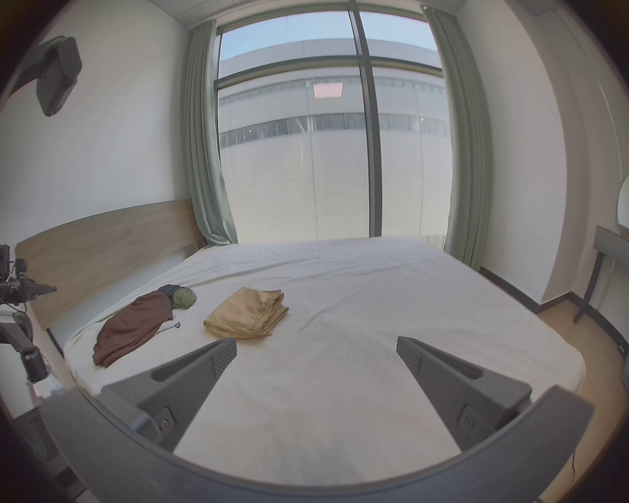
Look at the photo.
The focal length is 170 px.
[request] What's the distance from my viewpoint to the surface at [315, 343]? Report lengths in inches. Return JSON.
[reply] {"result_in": 17.2}
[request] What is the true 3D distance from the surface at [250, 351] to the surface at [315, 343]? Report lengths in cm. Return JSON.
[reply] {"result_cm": 18.2}
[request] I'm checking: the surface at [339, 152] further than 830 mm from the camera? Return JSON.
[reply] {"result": true}
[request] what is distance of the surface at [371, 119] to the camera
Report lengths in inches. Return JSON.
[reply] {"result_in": 45.4}
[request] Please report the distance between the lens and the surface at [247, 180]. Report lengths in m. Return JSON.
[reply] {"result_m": 1.466}
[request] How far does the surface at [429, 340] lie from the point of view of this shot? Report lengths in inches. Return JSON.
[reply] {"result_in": 15.2}
